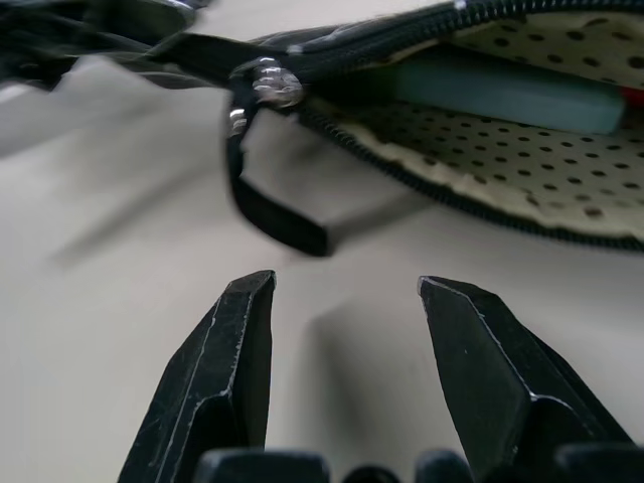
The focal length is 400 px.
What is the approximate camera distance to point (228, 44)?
11.5 cm

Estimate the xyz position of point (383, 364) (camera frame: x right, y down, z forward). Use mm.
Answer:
(18, 34, 110)

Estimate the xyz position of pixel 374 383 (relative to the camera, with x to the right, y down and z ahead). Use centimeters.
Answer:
(1.6, 3.9, 10.7)

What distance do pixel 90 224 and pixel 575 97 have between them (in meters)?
0.201

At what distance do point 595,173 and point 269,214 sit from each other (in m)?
0.113

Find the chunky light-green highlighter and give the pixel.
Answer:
(508,88)

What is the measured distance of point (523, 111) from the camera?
0.154 m

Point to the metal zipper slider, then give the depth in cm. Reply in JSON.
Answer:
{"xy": [272, 88], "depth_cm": 10.5}

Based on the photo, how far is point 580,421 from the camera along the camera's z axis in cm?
5.6

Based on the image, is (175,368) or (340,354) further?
(340,354)

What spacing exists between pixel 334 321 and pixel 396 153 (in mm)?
54

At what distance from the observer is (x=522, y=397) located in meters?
0.060

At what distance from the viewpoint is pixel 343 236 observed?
14.7 cm

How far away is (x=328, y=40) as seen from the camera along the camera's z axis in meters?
0.105

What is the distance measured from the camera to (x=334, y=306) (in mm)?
127

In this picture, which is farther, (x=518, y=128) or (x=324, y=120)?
(x=518, y=128)

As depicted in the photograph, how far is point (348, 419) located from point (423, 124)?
0.116m

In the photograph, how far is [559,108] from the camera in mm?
149

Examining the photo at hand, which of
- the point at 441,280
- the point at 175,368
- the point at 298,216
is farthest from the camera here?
the point at 298,216
